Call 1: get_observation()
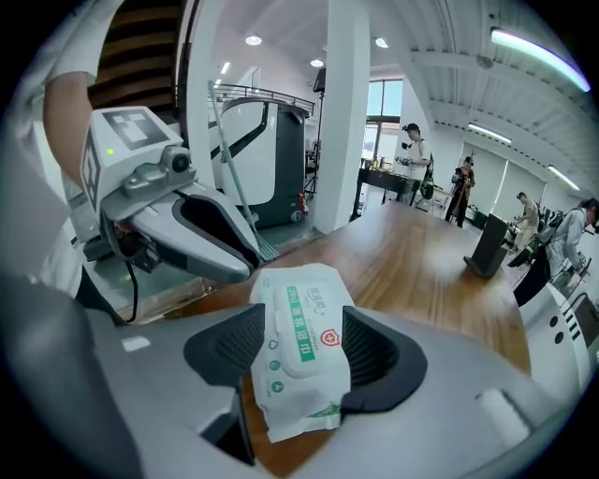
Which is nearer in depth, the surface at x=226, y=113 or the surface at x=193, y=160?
surface at x=193, y=160

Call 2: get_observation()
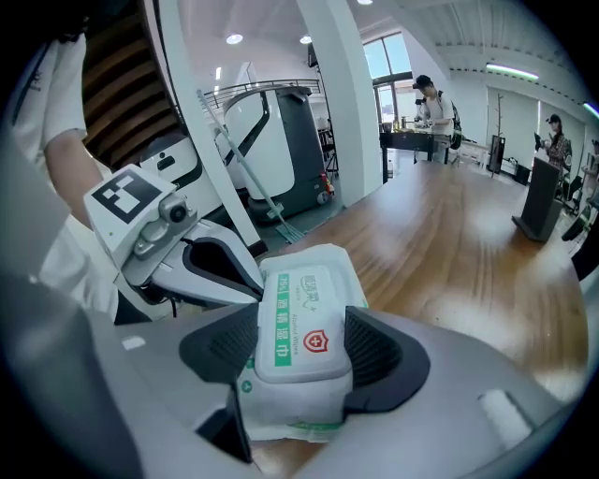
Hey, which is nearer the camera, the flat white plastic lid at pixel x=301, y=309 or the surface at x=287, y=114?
flat white plastic lid at pixel x=301, y=309

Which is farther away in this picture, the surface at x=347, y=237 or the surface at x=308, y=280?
surface at x=347, y=237

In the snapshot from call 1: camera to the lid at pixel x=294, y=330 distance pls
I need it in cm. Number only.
11.1

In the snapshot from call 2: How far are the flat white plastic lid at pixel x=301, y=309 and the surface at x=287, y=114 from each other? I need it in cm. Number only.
119.7

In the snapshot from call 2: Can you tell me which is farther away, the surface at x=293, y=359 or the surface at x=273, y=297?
surface at x=273, y=297

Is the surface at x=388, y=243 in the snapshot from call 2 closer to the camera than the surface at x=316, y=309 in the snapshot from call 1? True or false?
false

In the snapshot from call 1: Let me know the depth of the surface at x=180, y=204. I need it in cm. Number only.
9.9

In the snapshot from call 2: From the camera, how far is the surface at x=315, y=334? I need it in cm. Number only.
8.3

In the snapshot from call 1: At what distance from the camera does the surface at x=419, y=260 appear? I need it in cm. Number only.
28.4

